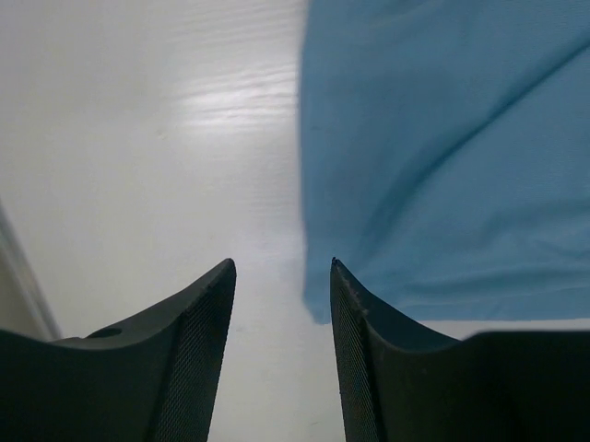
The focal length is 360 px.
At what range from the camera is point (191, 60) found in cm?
22.6

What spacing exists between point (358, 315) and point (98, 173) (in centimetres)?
24.8

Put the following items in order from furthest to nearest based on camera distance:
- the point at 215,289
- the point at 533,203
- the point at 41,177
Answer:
the point at 41,177 > the point at 533,203 > the point at 215,289

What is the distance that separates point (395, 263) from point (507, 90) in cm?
13.0

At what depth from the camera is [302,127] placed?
0.767 ft

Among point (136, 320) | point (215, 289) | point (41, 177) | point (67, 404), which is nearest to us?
point (67, 404)

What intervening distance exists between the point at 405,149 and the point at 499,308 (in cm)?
14.2

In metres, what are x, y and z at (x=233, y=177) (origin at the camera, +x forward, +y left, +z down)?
(0.254, 0.043, -0.033)

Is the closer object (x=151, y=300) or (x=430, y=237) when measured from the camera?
(x=430, y=237)

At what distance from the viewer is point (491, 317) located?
0.886 ft

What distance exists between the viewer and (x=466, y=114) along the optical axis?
214mm

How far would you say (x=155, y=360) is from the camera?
0.209 ft

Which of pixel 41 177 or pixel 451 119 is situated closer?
pixel 451 119

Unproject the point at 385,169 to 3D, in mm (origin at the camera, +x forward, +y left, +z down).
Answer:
(236, -59, -36)

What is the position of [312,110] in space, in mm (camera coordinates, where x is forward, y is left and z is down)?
(229, -11, -72)

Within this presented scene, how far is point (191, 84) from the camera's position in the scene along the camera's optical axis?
0.232m

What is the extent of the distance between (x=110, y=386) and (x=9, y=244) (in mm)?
334

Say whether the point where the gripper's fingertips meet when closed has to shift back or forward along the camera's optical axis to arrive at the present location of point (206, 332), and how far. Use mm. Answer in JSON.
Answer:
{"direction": "back", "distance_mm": 50}

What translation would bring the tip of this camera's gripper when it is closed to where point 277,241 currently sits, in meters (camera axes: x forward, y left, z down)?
(0.120, 0.007, -0.004)

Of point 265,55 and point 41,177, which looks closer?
point 265,55

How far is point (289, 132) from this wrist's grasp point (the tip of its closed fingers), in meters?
0.116

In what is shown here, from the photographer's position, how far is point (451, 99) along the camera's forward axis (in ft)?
0.699

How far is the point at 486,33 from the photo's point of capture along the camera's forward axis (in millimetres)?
198

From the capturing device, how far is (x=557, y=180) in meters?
0.218

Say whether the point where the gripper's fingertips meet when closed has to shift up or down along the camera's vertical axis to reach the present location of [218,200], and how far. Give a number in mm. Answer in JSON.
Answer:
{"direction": "up", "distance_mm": 34}

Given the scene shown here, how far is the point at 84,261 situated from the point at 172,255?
0.081 m

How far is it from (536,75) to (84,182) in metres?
0.308
